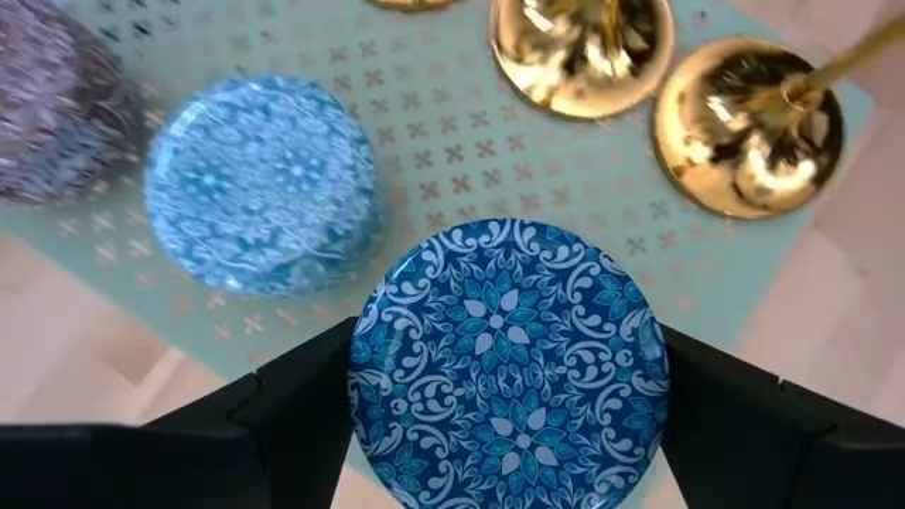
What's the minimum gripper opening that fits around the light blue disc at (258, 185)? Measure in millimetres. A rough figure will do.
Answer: Looks like 61 mm.
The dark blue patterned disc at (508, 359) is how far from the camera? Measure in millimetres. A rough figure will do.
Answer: Approximately 86 mm.
